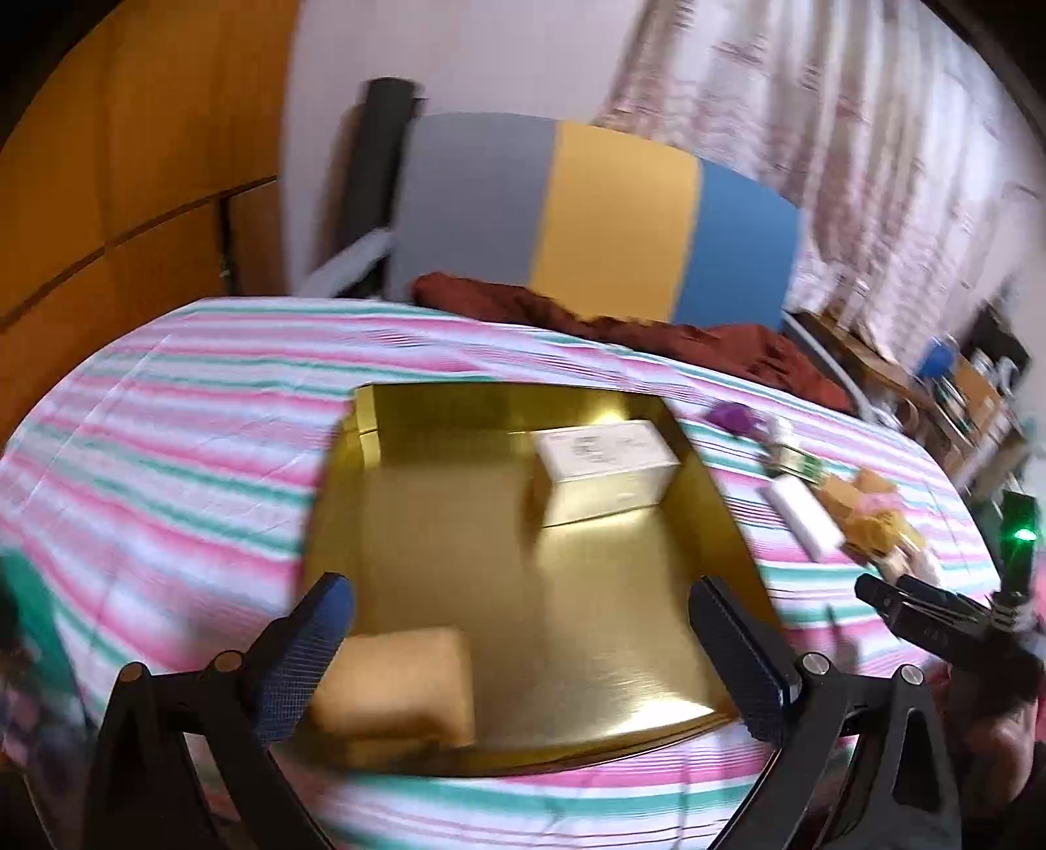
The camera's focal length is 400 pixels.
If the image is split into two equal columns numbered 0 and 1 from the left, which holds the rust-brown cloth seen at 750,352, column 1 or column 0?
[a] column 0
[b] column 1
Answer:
b
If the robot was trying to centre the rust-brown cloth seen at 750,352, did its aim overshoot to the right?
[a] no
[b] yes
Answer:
a
